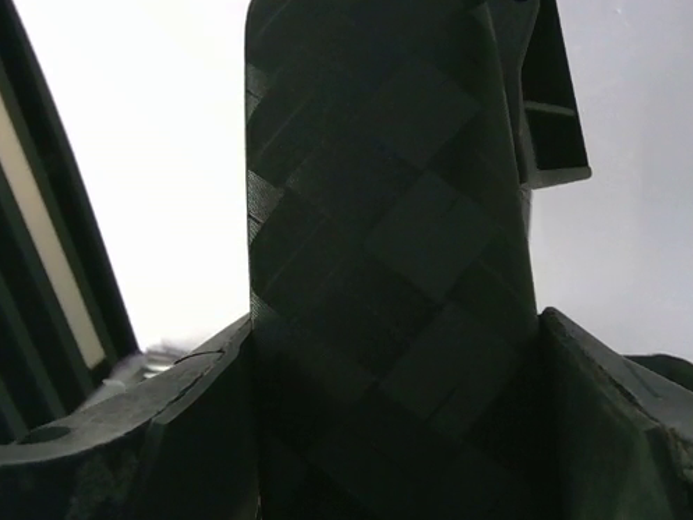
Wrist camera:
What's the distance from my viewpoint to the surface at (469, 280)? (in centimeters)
11.9 cm
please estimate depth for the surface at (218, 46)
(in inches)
29.0 in
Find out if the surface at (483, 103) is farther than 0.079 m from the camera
yes
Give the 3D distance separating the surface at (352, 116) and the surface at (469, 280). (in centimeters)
4.1 cm
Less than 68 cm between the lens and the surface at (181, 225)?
no
